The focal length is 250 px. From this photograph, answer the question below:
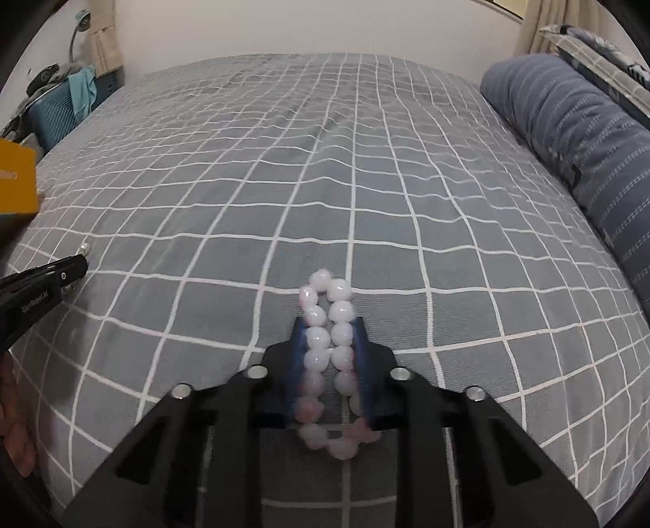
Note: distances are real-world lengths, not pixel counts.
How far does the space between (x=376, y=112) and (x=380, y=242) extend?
1.092 ft

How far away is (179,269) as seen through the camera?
5.38 inches

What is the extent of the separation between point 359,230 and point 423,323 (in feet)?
0.253

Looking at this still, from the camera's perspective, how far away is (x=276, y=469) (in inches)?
2.93

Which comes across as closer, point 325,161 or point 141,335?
point 141,335

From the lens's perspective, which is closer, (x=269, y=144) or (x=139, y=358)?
(x=139, y=358)

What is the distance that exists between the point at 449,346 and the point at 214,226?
0.169 metres

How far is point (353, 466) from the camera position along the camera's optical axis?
78 mm

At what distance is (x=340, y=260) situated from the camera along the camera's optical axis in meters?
0.151

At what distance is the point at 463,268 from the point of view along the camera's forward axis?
0.509 feet

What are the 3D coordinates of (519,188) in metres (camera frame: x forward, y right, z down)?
(0.262, 0.259, -0.106)

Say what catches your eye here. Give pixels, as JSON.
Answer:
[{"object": "blue striped pillow", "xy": [577, 134]}, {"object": "pink bead bracelet", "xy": [325, 300]}]

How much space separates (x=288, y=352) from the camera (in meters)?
0.092

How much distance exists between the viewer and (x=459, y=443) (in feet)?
0.176

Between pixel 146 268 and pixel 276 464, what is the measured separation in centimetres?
14.2

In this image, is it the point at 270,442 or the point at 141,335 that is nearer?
the point at 270,442

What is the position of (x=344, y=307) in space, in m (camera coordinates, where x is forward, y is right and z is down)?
(0.122, 0.006, 0.021)

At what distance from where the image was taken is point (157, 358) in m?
0.098
